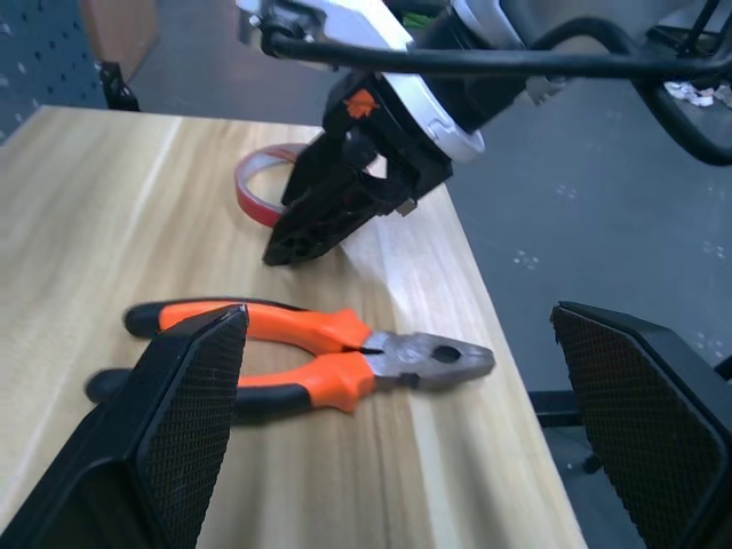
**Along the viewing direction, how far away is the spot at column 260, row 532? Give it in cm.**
14.7 cm

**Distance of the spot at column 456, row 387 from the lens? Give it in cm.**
19.9 cm

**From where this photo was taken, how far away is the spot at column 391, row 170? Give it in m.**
0.193 m

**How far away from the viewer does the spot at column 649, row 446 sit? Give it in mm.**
69 mm

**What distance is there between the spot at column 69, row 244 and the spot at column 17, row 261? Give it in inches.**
0.9 in

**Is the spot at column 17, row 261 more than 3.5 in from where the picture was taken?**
Yes

